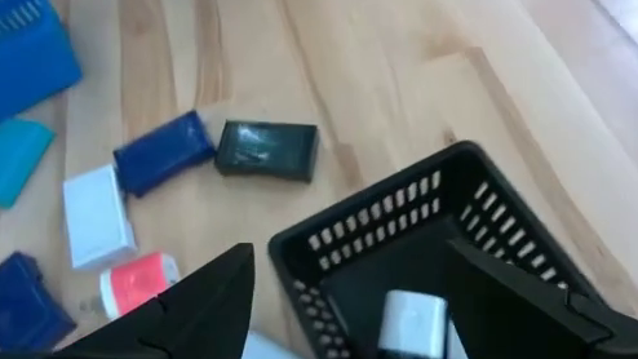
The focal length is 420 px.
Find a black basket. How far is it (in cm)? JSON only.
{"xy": [359, 252], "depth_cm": 23.3}
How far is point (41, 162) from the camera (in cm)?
30.3
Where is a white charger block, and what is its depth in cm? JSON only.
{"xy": [101, 233], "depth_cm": 25.3}
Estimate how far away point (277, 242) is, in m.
0.193
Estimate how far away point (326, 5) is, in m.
0.332
